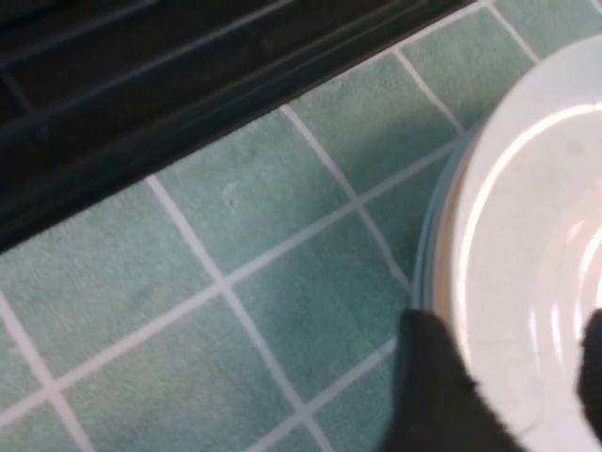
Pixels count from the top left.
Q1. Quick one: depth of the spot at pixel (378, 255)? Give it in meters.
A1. 0.181 m from the camera.

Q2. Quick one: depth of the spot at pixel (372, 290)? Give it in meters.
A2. 0.176 m from the camera.

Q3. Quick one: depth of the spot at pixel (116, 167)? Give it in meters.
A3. 0.173 m from the camera.

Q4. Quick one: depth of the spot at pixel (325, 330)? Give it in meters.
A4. 0.170 m from the camera.

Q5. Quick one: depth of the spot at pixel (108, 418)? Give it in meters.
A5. 0.148 m from the camera.

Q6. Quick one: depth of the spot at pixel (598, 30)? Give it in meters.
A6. 0.230 m from the camera.

